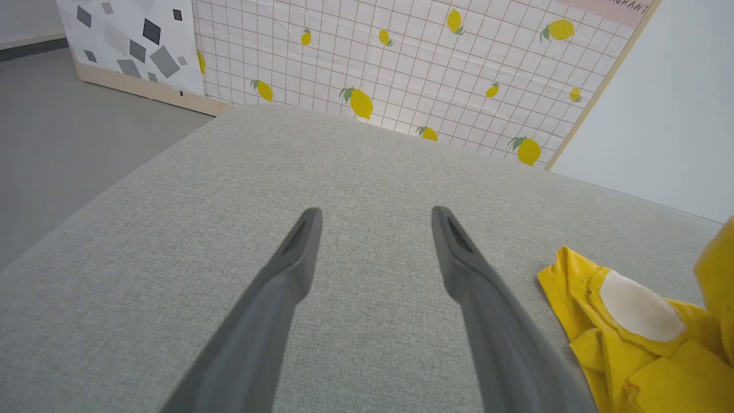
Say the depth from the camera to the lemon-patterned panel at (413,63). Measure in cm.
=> 83.1 cm
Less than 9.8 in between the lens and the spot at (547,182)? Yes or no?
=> No
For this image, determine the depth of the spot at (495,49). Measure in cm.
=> 77.5 cm
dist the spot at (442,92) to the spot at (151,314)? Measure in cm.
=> 88.5 cm
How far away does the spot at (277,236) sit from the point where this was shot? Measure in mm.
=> 236 mm
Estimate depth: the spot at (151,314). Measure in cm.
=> 17.4 cm
